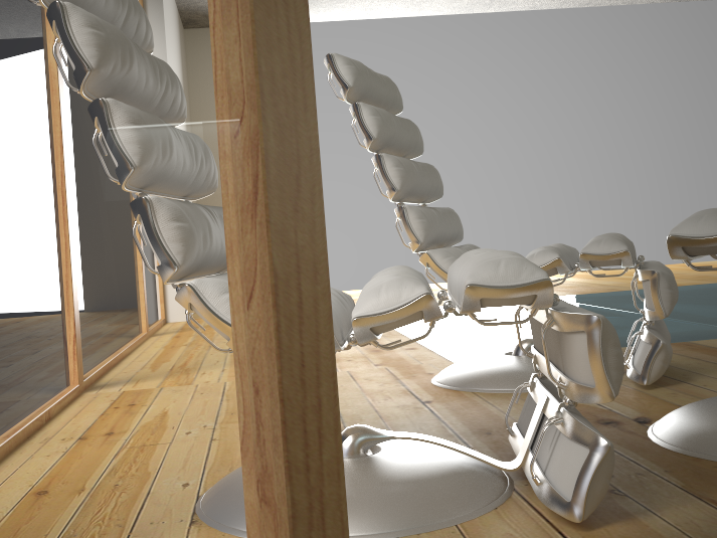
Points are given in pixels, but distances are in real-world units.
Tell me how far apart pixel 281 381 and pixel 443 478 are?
709 millimetres

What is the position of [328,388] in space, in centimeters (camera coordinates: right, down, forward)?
(-3, 11, 85)

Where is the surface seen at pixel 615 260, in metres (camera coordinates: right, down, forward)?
(0.66, -0.02, 2.31)

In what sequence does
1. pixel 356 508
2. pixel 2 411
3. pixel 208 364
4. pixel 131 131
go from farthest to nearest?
pixel 356 508 > pixel 208 364 > pixel 131 131 > pixel 2 411

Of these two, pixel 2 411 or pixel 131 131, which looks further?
pixel 131 131

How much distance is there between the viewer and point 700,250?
158cm

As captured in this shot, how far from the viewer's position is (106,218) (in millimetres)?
674

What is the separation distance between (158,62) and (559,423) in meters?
0.90

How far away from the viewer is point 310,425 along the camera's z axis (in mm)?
827

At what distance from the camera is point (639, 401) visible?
2152 millimetres

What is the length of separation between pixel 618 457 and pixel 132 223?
1.23 meters

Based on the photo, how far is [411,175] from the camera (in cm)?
253

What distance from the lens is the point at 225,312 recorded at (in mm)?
769

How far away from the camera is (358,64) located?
2.56m

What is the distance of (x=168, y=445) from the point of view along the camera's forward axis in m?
0.71

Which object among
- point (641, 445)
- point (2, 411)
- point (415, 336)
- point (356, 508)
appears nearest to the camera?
point (2, 411)

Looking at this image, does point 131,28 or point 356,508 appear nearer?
point 131,28

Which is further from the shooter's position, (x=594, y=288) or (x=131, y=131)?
(x=594, y=288)

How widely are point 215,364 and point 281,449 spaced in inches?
4.1

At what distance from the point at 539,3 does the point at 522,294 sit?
7.27 metres

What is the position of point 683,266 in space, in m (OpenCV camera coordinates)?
(2.80, -0.02, 7.81)

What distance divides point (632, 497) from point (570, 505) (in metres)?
0.19

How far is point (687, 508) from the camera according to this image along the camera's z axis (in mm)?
1349
